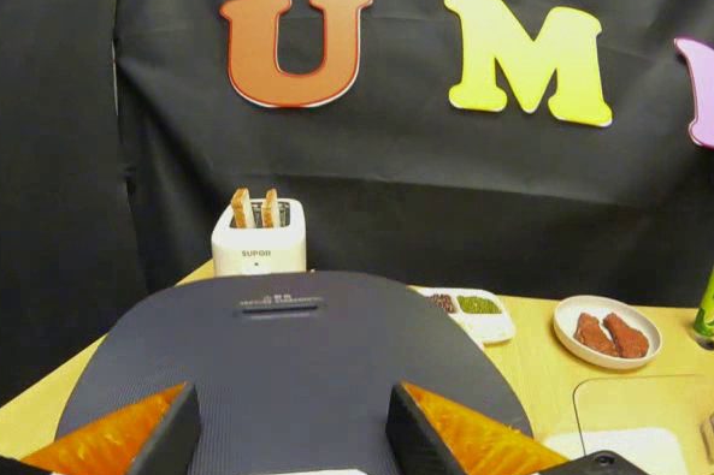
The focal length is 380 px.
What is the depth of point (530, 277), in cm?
67.5
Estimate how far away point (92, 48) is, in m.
0.65
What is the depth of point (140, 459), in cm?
8.8
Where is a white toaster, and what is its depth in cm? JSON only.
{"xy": [258, 243], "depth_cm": 45.5}
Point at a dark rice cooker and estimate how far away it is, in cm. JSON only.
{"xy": [285, 361], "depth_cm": 18.4}
